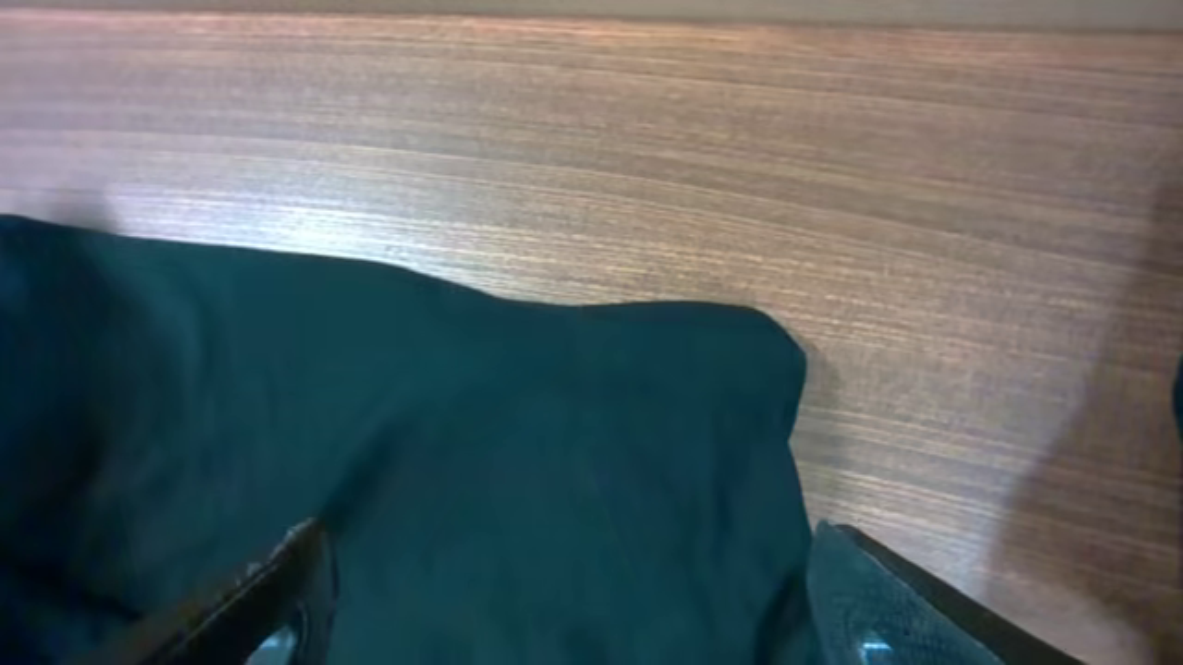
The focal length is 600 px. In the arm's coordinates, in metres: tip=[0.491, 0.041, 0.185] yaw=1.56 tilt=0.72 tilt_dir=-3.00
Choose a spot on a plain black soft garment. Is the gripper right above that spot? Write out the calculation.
Plain black soft garment: pixel (531, 451)
Where the gripper would land: (641, 521)
Offset right in the image ≈ -0.053 m
Offset up in the image ≈ 0.031 m
Image right, in the arm's axes = (cos(yaw), sin(yaw)) = (cos(1.56), sin(1.56)) = (0.011, 1.000)
Image up, in the arm's axes = (-sin(yaw), cos(yaw)) = (-1.000, 0.011)
Move = offset right × image right + offset up × image up = -0.053 × (0.011, 1.000) + 0.031 × (-1.000, 0.011) = (-0.032, -0.053) m
New position = tip + move = (0.491, 0.041) + (-0.032, -0.053) = (0.459, -0.012) m
Distance to move = √((-0.032)² + (-0.053)²) = 0.062 m
Lined up (within 0.02 m)? 0.062 ≥ 0.02, so no
